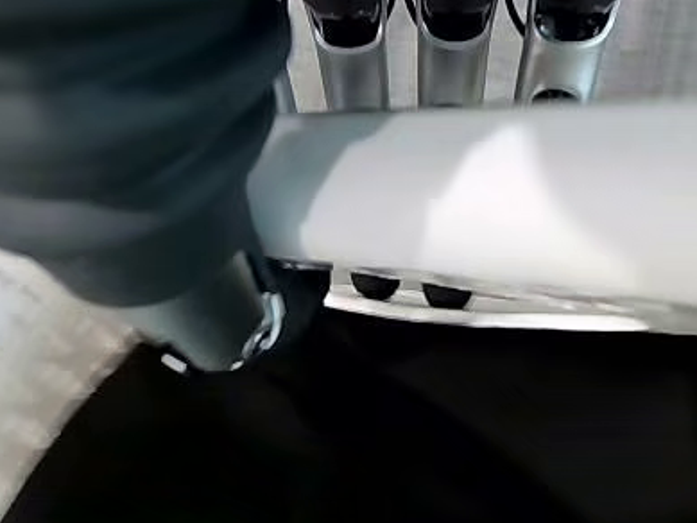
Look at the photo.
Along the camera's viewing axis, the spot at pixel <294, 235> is 9.1 centimeters out.
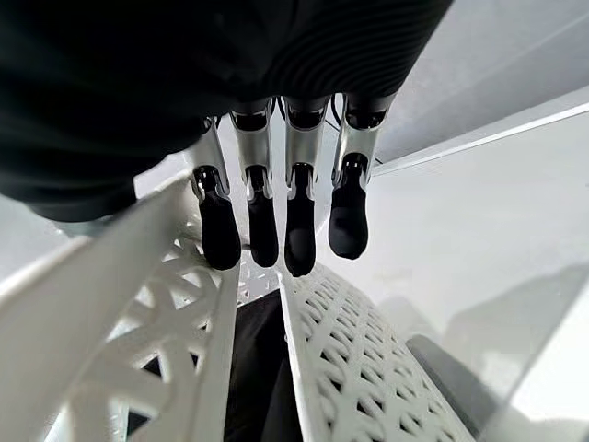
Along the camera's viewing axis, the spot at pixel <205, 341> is 6.8 centimeters out.
